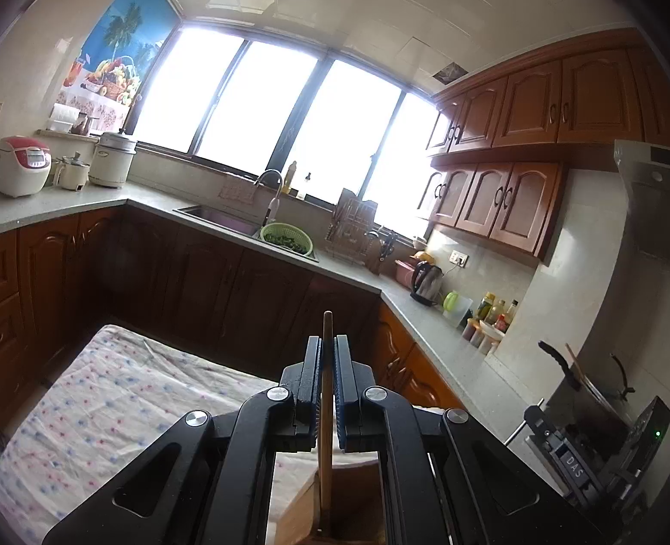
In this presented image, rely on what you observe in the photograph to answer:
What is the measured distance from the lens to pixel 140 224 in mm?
1053

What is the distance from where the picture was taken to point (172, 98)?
1.471 m

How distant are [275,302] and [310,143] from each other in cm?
121.4

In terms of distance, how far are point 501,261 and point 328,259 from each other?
3.293 feet

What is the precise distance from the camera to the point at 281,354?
54.37 inches

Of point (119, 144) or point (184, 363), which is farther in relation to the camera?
point (119, 144)

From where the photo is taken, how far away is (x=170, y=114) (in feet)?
4.962

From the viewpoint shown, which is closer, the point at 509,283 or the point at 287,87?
the point at 509,283

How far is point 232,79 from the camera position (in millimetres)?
1541

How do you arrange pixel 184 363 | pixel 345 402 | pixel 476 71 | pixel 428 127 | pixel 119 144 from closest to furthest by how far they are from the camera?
pixel 345 402 → pixel 184 363 → pixel 119 144 → pixel 476 71 → pixel 428 127

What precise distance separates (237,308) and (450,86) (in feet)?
6.595

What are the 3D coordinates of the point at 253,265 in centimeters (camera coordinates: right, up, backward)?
(-38.8, 3.4, -121.9)

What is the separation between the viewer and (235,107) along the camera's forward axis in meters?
1.620

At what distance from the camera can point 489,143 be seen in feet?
3.403

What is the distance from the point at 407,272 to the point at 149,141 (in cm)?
218.0

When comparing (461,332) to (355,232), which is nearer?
(461,332)

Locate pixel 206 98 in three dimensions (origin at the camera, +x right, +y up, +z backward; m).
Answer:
(-0.967, 1.335, -1.536)

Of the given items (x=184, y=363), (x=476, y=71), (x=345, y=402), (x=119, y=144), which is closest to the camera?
(x=345, y=402)

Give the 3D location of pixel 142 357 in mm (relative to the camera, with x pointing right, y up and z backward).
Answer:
(-327, -146, -350)

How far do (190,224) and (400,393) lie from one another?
1166 mm

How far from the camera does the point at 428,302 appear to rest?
1.444 metres

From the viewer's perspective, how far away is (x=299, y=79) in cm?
162.9

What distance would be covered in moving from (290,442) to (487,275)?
1565 mm
